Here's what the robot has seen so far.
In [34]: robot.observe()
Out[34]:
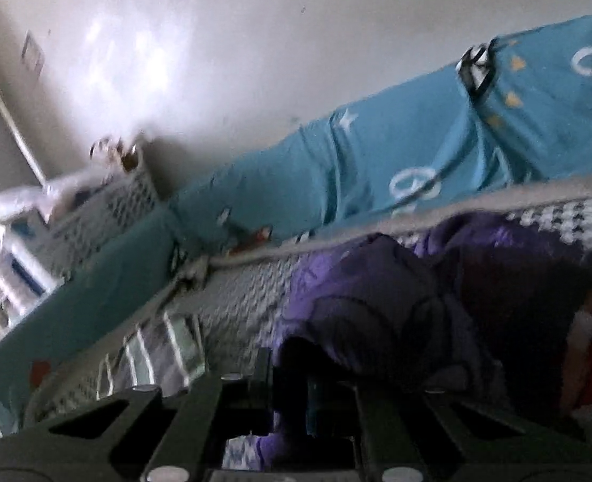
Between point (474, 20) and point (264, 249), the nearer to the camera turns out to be point (474, 20).
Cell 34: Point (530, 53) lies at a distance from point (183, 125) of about 73 cm.
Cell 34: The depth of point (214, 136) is 83 cm.
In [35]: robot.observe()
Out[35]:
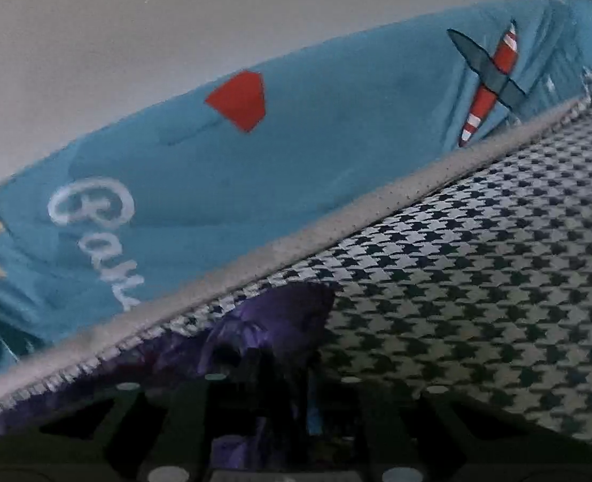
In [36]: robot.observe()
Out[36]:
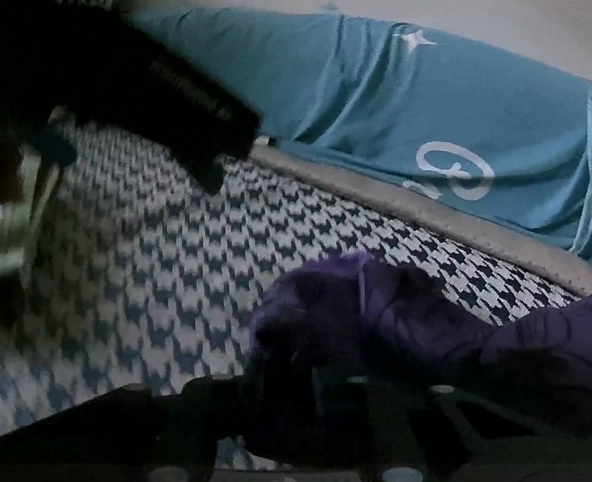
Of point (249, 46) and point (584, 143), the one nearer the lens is point (584, 143).
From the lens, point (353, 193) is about 35 cm away.
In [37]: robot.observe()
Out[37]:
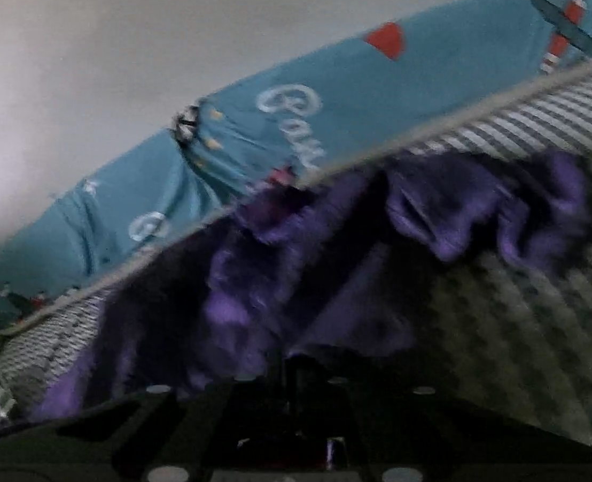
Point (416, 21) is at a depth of 51 cm.
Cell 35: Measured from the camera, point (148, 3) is 37 cm away.
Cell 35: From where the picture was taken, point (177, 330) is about 33 cm away.
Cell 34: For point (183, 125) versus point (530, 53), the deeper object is point (183, 125).
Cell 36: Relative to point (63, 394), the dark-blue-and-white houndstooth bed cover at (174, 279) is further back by 8 cm.
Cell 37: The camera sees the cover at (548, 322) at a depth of 21 cm.
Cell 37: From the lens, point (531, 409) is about 17 cm away.
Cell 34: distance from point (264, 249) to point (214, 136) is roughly 30 cm
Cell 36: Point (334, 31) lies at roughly 39 cm from the camera.
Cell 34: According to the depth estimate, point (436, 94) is 45 cm from the camera.
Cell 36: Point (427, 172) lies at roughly 35 cm from the camera.
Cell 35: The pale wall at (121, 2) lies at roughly 36 cm from the camera.
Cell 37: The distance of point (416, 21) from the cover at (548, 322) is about 48 cm.
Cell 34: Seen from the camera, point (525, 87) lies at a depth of 37 cm.
